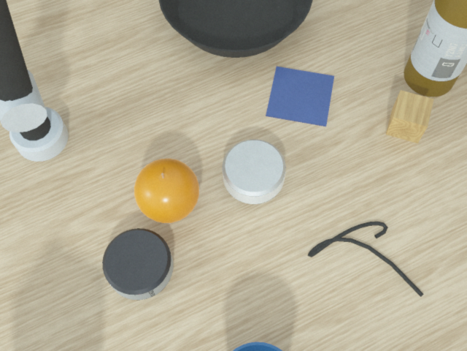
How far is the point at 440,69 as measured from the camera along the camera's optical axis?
77.7cm

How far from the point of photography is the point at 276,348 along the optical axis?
58.3 centimetres

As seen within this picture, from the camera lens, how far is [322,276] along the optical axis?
0.718 meters

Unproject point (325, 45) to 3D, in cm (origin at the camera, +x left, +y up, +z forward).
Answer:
(-14.3, 20.2, 87.8)

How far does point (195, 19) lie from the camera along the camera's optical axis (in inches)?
35.37

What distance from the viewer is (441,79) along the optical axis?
795 millimetres

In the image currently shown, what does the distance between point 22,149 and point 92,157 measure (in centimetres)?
9.3

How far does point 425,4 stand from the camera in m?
0.912

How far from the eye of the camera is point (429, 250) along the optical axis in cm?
73.2

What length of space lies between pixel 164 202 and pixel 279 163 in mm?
164

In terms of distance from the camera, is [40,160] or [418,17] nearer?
[40,160]

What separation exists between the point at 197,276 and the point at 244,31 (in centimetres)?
39.8

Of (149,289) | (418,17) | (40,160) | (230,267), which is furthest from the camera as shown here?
(418,17)

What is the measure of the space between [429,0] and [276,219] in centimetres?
46.0

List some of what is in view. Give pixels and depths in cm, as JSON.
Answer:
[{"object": "can", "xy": [138, 264], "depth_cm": 69.1}]

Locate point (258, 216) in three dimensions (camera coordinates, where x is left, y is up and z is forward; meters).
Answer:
(-0.034, -0.054, 0.755)

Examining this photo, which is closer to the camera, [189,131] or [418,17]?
[189,131]

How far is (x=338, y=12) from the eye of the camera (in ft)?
2.975
